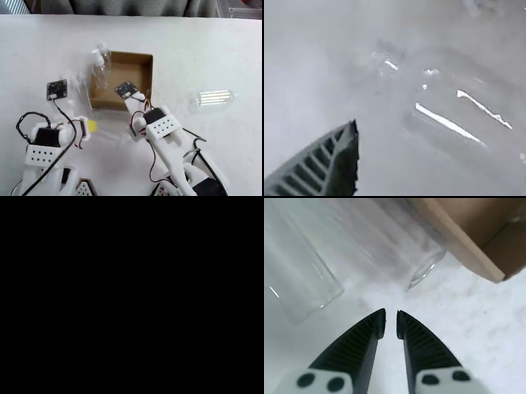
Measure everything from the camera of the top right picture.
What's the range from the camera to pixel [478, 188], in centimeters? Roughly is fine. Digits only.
20
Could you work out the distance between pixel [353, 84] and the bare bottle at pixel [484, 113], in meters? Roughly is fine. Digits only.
0.06
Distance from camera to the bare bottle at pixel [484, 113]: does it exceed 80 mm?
Yep.
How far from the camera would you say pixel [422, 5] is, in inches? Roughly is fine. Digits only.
7
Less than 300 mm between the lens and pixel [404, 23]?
Yep.
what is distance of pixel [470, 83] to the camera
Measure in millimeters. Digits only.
193
